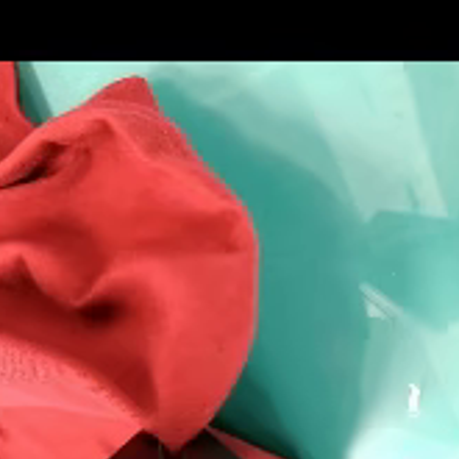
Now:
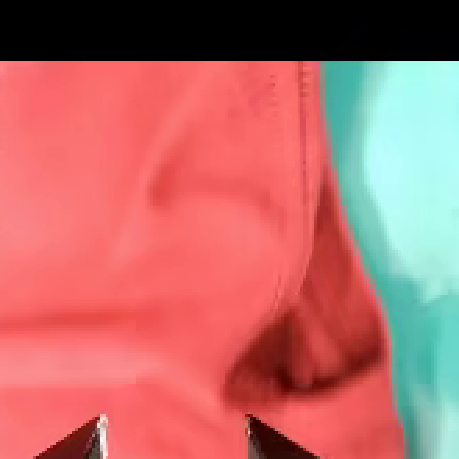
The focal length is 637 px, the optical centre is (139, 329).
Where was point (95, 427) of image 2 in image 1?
on the gripper
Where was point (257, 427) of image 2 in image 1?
on the gripper
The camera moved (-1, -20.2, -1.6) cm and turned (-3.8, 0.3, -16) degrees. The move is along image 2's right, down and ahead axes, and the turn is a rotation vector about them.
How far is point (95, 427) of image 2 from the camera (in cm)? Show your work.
Same point in image 1: it moves with the camera, so can't triangulate
Depth ≈ 18.6 cm
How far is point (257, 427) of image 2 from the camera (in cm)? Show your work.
Same point in image 1: it moves with the camera, so can't triangulate
Depth ≈ 18.2 cm
